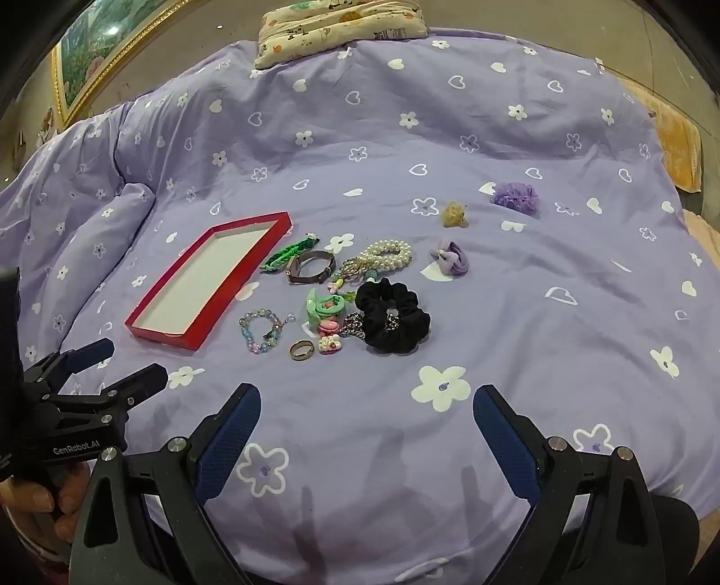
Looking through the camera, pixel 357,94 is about 50.4 cm away.
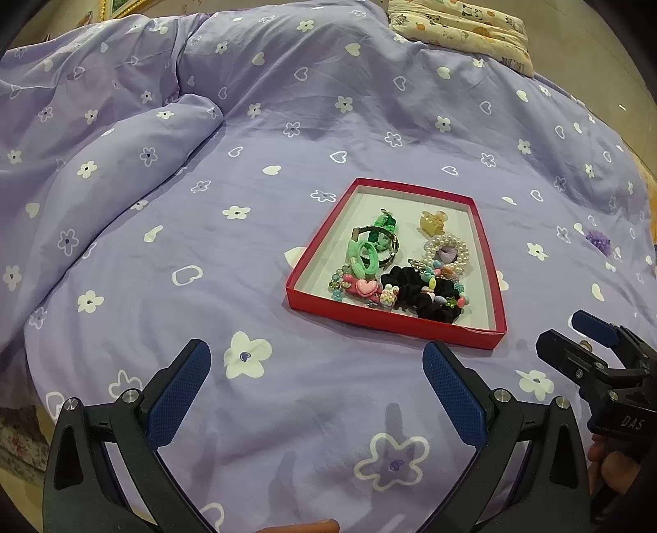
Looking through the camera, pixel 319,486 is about 10.6 cm away.
